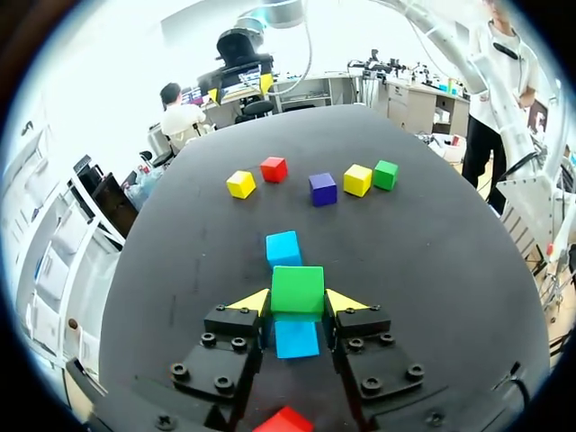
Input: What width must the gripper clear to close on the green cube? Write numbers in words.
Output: Three centimetres
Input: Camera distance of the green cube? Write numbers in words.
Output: Eleven centimetres
